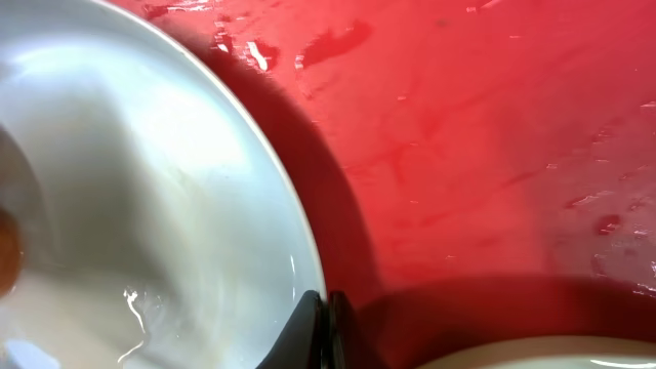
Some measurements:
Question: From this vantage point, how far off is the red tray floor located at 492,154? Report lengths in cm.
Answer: 9.1 centimeters.

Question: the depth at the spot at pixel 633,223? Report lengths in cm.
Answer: 8.7 centimeters.

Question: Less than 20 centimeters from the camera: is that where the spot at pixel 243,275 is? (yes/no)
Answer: Yes.

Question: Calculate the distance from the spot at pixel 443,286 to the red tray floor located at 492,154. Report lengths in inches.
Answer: 1.6 inches.

